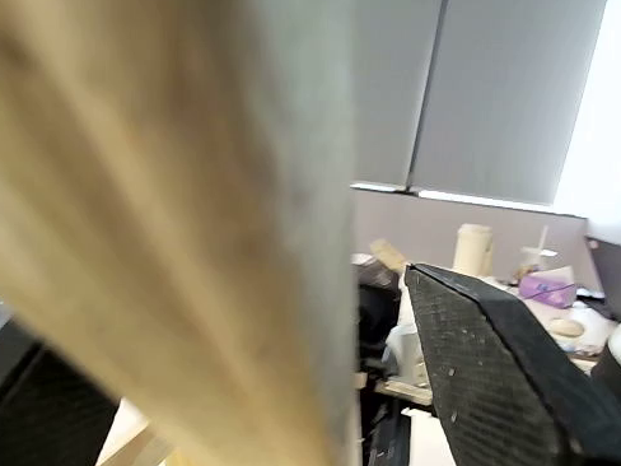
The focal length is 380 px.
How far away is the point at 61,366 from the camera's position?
0.059m

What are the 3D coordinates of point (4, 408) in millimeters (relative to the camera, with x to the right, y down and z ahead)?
(-42, 24, 50)

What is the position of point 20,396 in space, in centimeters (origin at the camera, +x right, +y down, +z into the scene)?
(-4.1, 2.3, 5.3)

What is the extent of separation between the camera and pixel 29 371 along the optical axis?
55mm

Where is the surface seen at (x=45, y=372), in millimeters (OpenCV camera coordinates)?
(-41, 21, 57)

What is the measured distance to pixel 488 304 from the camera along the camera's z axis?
0.067 m

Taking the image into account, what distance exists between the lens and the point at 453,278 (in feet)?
0.267

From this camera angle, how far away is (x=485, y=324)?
0.065 meters

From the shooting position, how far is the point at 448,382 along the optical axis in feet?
0.240

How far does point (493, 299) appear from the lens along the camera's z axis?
0.069 m

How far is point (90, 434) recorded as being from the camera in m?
0.061

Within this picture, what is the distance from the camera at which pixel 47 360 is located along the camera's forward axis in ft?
0.187
